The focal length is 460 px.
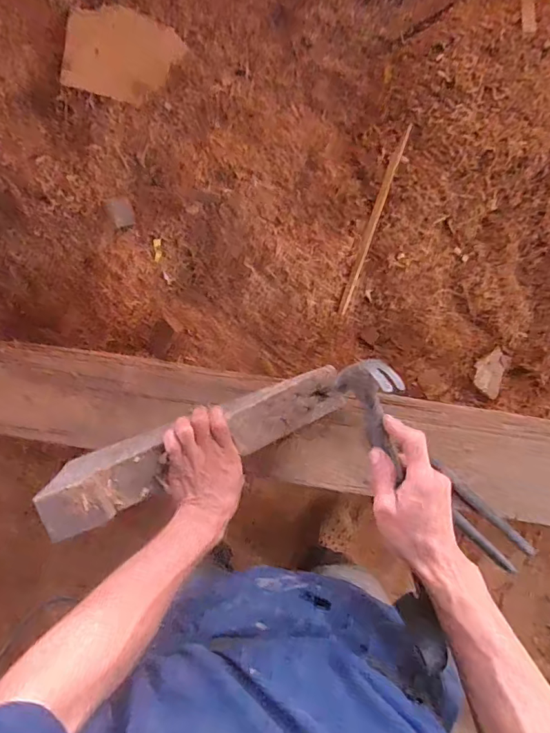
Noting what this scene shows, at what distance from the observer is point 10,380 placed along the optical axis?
626 mm

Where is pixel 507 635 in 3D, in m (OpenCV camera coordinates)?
(0.187, 0.217, 0.369)

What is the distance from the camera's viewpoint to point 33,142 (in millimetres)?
874

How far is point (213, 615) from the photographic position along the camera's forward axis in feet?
1.541

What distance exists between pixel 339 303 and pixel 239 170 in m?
0.314

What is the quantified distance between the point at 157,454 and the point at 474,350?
0.663 m

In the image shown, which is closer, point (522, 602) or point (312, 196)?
point (312, 196)

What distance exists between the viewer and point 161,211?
90.8cm

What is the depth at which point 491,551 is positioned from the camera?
1.865 ft

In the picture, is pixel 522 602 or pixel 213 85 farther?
pixel 522 602

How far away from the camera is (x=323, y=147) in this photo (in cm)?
87.0

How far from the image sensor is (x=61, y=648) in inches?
13.02

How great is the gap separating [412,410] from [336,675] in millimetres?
341

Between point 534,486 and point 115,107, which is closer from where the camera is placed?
point 534,486

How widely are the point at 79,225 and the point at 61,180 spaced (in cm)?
8.5

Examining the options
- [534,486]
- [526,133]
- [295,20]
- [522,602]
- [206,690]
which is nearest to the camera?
[206,690]

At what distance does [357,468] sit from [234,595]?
0.682ft

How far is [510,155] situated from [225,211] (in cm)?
52.2

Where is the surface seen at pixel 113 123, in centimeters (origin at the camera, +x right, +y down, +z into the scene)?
(-30.8, -46.2, 87.1)

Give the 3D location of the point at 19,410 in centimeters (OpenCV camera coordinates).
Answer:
(-34.5, 5.9, 61.8)

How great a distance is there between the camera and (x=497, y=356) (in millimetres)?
913

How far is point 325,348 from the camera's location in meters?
0.910

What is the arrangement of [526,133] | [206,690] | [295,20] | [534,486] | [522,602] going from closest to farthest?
[206,690]
[534,486]
[526,133]
[295,20]
[522,602]
